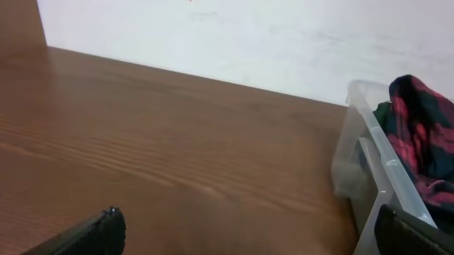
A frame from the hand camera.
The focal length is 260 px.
### Compute the depth of the container @ <374, 165> in camera coordinates. I need it in centimetres. Roughly is fine.
24 centimetres

### Could you estimate how far the garment @ <446, 139> is from the fingertips of the gripper in centimetres? Roughly is fine.
23 centimetres

### How far is the container @ <374, 165> displaced sideways from the gripper fingers in centimetres? Roughly is fine.
12 centimetres to the right

